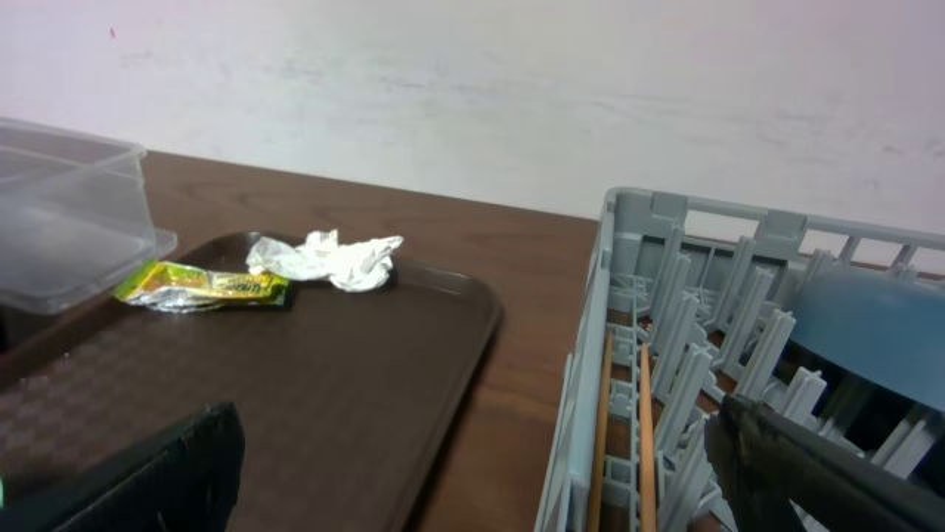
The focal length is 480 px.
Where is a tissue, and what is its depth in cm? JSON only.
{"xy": [356, 265], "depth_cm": 42.8}
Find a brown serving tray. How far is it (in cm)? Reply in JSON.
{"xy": [343, 371], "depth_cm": 34.5}
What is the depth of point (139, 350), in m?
0.349
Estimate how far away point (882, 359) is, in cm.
23.2
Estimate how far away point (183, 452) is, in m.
0.077
